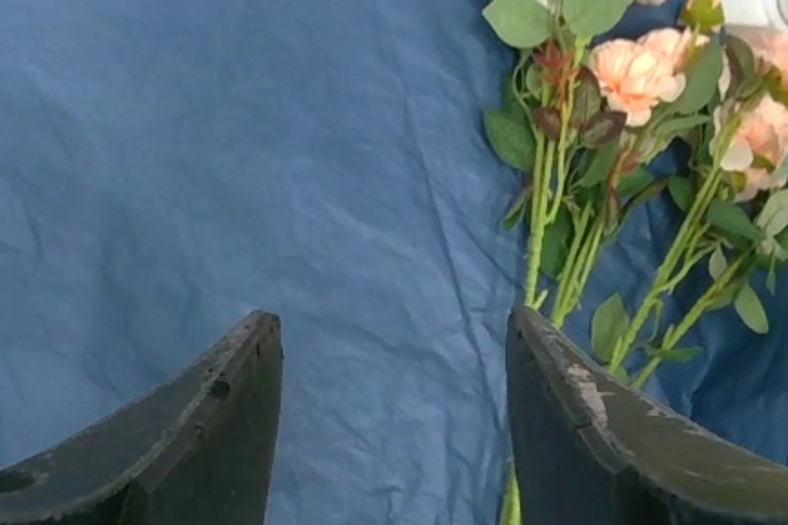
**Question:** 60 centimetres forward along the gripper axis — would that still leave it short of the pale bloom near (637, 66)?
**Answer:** nope

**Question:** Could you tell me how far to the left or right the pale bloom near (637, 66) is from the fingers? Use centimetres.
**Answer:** right: 14.6 centimetres

